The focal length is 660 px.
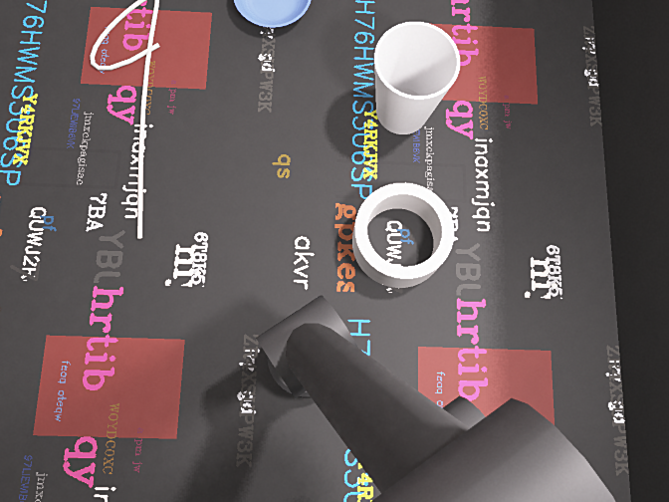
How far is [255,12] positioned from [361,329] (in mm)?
385

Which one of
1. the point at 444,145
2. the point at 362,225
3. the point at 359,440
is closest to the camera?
the point at 359,440

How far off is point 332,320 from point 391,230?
7.93 inches

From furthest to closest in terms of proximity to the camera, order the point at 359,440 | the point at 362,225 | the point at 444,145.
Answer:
the point at 444,145 → the point at 362,225 → the point at 359,440

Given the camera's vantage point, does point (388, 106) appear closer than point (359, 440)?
No

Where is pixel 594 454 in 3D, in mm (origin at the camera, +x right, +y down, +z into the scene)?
(262, 205, 662)

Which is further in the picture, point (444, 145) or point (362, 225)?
point (444, 145)

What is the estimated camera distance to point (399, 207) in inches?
28.17

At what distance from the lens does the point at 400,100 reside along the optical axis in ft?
2.108

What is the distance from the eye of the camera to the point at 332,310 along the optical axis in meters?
0.542

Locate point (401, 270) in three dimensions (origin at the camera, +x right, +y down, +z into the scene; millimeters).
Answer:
(67, 19, 652)

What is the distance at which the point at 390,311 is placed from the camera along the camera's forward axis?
69.0 centimetres

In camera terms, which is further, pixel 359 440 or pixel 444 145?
pixel 444 145

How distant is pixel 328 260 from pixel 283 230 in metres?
0.058

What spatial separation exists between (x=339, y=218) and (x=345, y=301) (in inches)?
3.56

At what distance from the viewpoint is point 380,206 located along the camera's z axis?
27.20 inches

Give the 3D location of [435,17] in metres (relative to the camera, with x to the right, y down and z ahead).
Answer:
(0.119, -0.275, 0.778)

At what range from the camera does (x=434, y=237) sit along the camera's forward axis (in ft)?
2.310

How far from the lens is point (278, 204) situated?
71.5 cm

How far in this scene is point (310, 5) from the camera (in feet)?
2.545

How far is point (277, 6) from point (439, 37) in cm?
21.8

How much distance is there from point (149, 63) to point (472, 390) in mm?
503

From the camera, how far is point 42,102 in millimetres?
734
